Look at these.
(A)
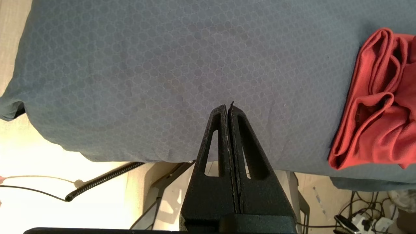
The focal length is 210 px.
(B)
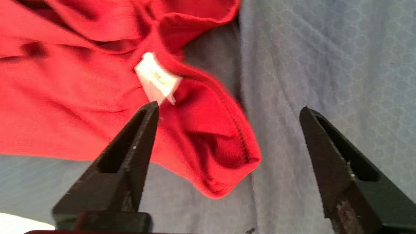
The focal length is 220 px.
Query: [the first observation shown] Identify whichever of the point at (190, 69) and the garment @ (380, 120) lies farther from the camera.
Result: The garment @ (380, 120)
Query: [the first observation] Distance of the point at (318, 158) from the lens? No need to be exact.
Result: 29 centimetres
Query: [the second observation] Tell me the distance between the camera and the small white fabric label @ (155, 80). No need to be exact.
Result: 14 centimetres
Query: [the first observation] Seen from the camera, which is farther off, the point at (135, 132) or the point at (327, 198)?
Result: The point at (327, 198)
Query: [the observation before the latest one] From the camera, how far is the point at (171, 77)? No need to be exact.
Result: 19 centimetres
